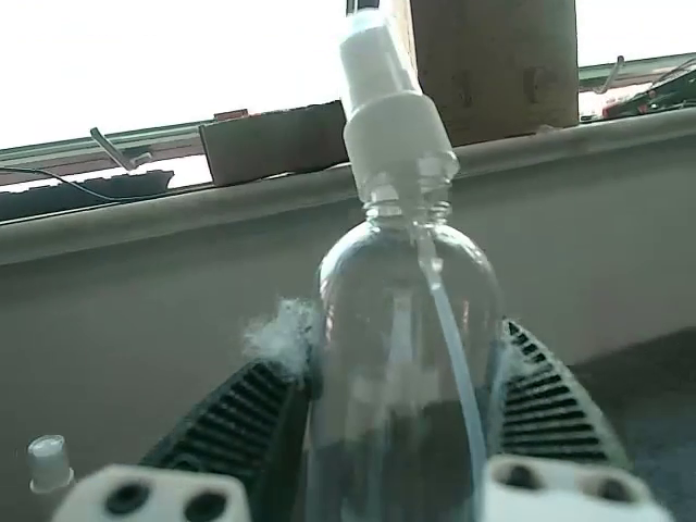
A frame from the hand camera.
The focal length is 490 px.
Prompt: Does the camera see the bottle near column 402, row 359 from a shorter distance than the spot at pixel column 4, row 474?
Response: Yes

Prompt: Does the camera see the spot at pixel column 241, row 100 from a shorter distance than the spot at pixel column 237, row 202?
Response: No

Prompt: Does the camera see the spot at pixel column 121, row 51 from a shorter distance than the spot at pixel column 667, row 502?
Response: No

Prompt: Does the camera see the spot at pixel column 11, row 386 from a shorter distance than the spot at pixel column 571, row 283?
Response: Yes

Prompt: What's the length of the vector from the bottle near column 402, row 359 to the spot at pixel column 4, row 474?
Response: About 0.452 metres

